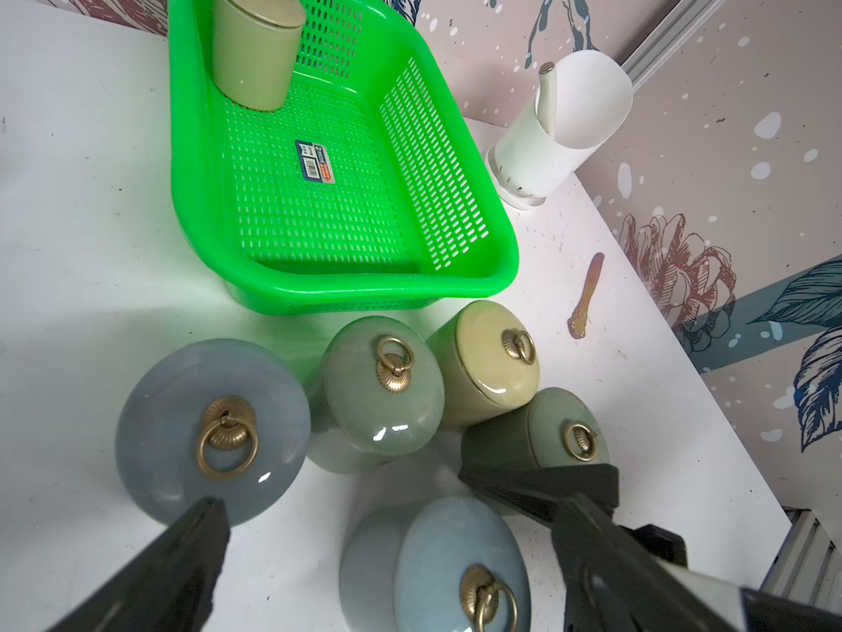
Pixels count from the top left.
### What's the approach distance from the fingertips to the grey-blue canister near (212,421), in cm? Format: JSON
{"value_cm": 5.1}

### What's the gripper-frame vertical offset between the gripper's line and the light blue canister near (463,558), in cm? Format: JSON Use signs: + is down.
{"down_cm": 9.2}

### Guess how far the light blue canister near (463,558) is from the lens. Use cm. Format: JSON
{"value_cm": 17.4}

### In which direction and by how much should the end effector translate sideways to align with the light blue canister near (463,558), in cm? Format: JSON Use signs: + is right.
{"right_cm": 3.5}

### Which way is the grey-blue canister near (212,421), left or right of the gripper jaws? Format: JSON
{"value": "left"}

